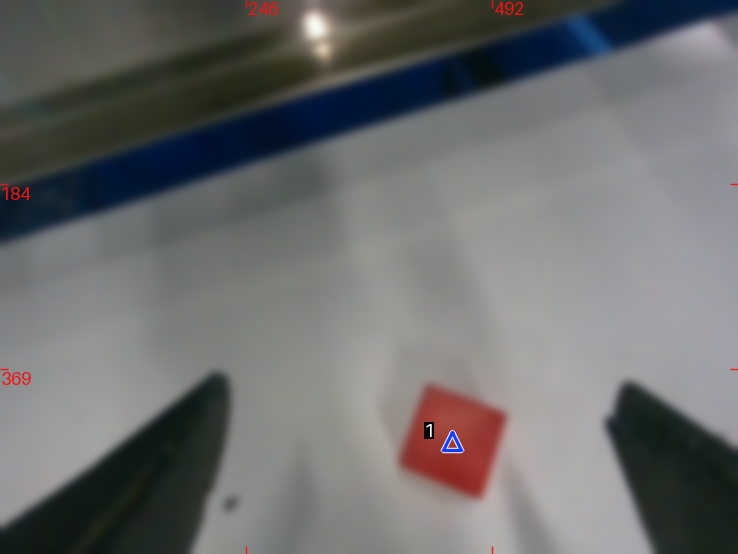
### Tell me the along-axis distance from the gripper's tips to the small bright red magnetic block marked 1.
about 0.052m

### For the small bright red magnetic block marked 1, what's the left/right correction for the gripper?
right: 0.020m

